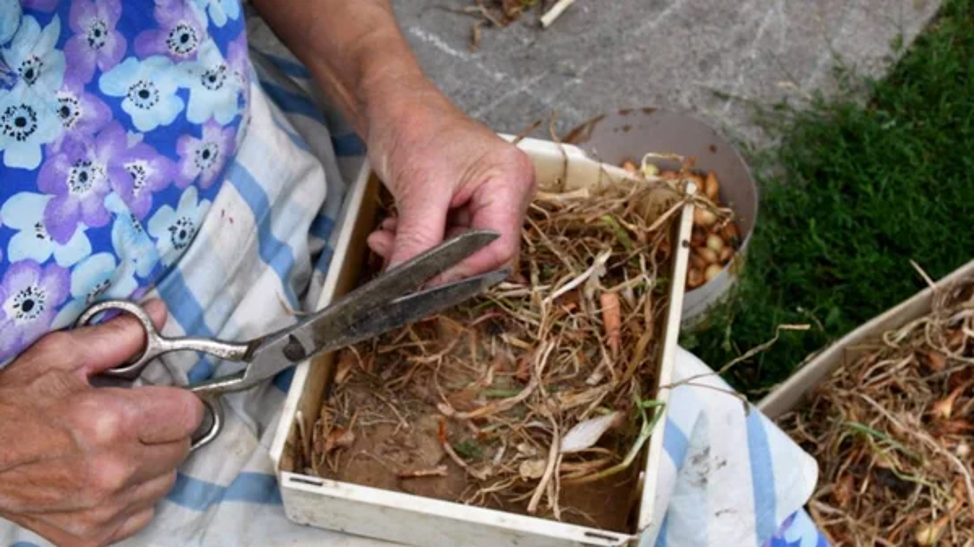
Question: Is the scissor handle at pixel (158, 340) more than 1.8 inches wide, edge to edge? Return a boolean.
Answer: false

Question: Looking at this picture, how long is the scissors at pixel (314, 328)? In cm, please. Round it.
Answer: It's about 22 centimetres long.

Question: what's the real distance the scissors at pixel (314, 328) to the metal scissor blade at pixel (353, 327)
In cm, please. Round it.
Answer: Looks like 2 centimetres.

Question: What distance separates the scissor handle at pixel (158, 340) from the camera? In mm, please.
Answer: The depth is 963 millimetres.

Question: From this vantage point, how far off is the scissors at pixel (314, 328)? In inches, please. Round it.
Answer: Its depth is about 37 inches.

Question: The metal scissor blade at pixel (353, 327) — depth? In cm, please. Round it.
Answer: 95 centimetres or so.

